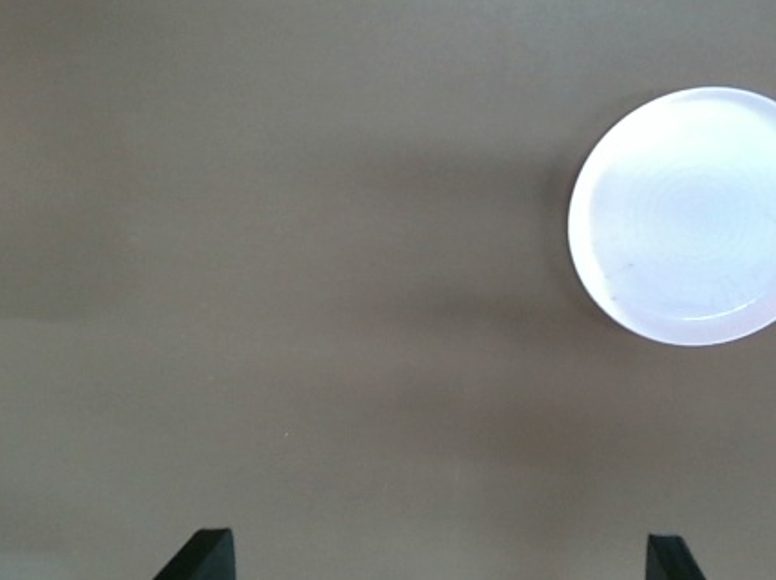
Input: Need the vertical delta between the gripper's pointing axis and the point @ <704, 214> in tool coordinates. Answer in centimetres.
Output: 7.8 centimetres up in the wrist view.
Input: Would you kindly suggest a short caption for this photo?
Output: White dish on a bare surface
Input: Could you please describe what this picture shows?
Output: A round white dish, partly cut off by the right edge, sits on a plain greyish-brown surface, with two dark gripper tips visible at the bottom.
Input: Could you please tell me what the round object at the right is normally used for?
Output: Holding or serving food
